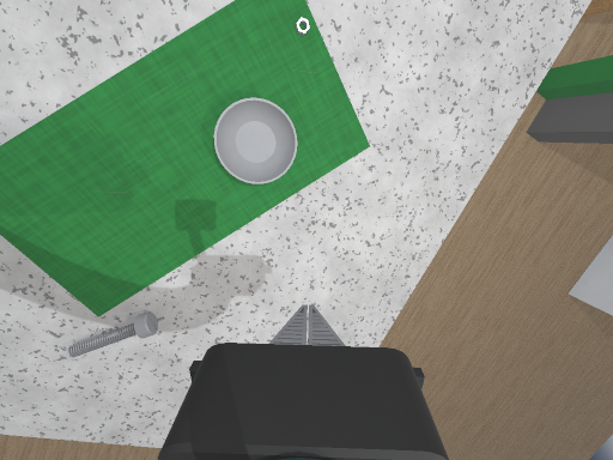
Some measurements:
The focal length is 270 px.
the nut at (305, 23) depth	362 mm
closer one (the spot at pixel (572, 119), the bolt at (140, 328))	The bolt at (140, 328)
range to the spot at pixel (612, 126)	1113 mm
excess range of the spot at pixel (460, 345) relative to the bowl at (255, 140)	1494 mm
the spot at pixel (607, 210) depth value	1770 mm
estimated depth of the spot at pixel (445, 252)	1597 mm
